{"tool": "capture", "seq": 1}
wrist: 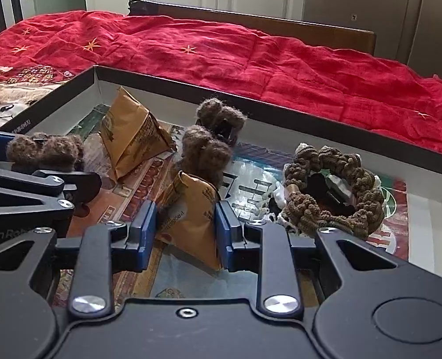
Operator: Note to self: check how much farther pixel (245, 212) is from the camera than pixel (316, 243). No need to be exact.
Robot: 11 centimeters.
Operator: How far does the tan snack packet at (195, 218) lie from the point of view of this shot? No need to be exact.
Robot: 14 centimeters.
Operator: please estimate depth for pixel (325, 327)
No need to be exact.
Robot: 5 centimeters.
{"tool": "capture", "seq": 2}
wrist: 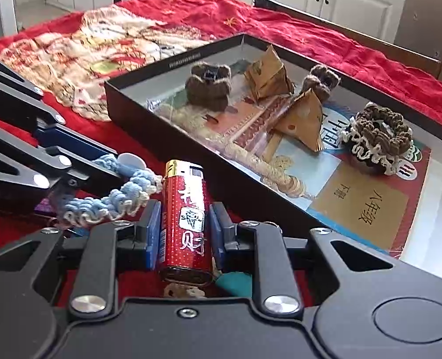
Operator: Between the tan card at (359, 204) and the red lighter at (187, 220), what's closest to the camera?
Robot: The red lighter.
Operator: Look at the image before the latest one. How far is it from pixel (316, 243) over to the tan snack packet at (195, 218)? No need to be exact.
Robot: 6 centimeters.
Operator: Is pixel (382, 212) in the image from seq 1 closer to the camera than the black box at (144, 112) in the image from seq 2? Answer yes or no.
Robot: Yes.
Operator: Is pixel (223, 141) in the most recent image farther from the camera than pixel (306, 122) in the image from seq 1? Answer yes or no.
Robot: Yes.
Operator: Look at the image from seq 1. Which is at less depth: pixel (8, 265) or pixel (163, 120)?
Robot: Pixel (8, 265).
